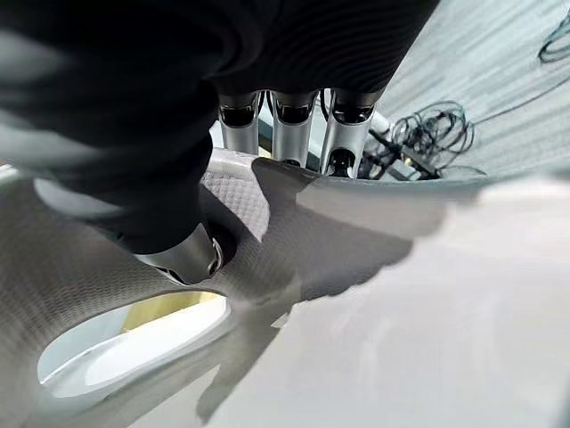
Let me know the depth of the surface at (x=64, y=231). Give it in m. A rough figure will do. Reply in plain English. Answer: About 0.09 metres.
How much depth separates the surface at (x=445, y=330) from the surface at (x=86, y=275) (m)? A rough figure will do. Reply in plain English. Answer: Something like 0.02 metres.
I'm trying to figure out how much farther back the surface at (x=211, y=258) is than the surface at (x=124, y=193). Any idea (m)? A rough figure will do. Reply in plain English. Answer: by 0.04 metres
